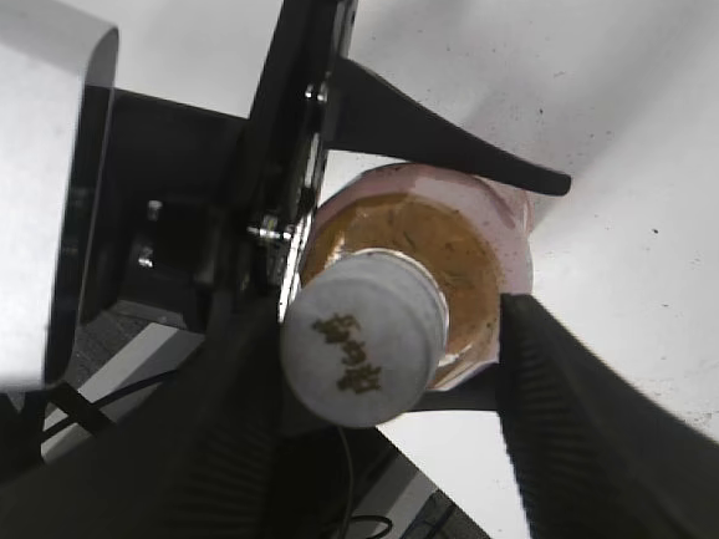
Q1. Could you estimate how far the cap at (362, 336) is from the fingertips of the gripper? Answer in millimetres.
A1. 11

